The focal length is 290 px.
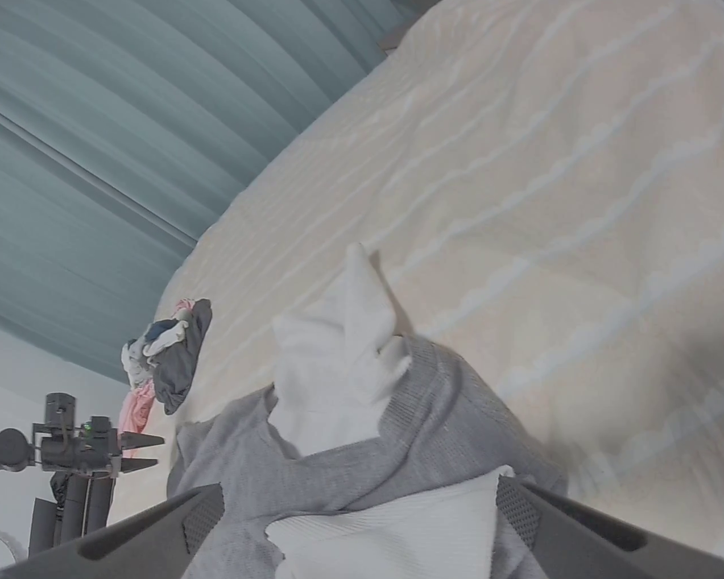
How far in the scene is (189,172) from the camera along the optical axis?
134.4 cm

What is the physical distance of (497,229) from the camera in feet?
0.825

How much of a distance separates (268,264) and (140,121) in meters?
1.273

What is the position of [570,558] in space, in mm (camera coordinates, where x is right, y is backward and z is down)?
(51, -41, 60)

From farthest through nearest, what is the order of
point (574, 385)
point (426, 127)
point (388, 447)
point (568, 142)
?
point (426, 127)
point (568, 142)
point (388, 447)
point (574, 385)

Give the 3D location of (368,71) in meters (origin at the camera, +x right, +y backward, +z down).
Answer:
(0.036, -1.295, -1.067)

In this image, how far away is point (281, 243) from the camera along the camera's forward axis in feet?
1.935

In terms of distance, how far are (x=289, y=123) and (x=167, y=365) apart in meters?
1.254

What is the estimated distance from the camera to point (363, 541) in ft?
0.500

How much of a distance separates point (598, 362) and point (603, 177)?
15.9cm

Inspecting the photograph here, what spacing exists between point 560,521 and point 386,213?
1.196ft

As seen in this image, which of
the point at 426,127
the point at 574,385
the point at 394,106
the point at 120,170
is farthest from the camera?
the point at 120,170

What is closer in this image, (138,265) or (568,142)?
(568,142)

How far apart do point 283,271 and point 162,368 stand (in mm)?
375

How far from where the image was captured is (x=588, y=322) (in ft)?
0.542

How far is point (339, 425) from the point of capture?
10.16 inches

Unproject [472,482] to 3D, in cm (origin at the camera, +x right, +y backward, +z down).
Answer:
(7.3, -15.4, 12.0)

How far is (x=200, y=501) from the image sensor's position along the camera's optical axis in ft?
0.212

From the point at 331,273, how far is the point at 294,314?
0.088m

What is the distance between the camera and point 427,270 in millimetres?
285

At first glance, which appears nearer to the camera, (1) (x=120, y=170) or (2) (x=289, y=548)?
(2) (x=289, y=548)

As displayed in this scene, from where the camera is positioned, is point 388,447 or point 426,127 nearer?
point 388,447

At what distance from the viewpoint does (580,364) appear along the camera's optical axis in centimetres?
15.7
